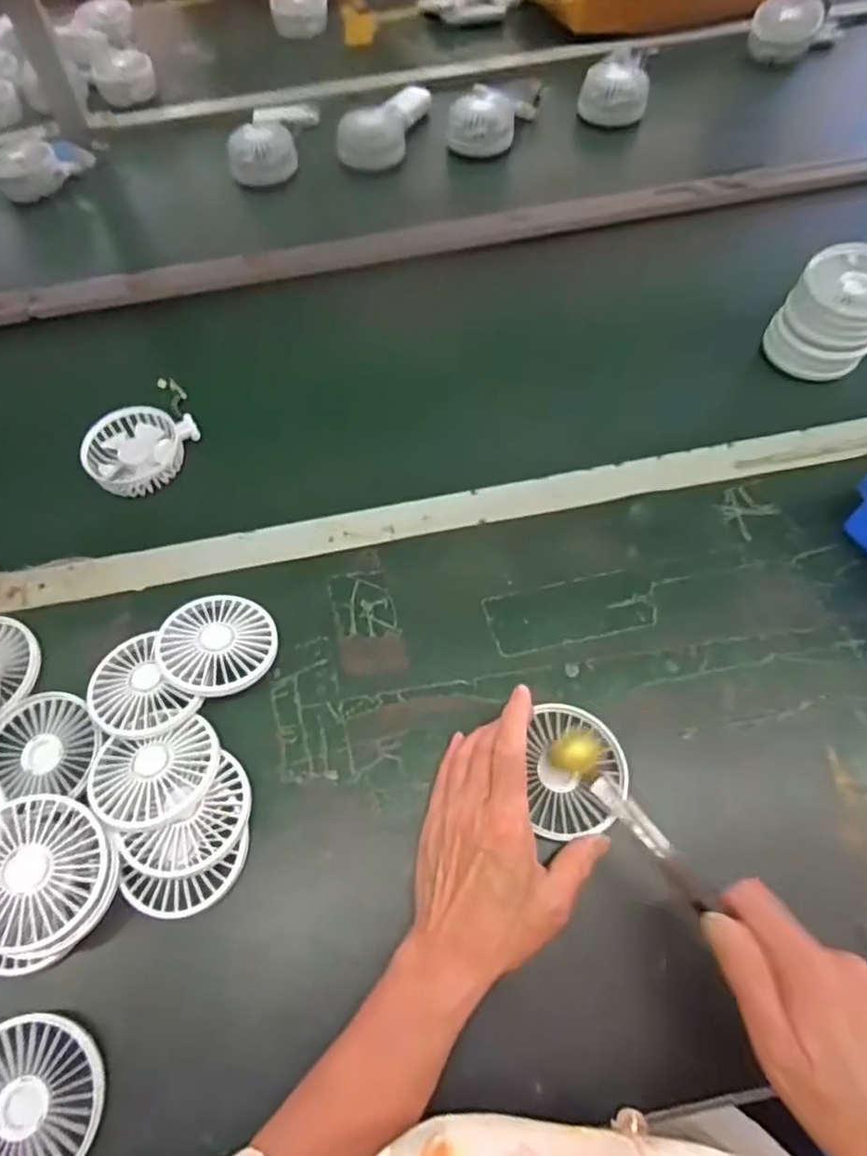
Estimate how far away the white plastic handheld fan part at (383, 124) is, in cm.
83.8
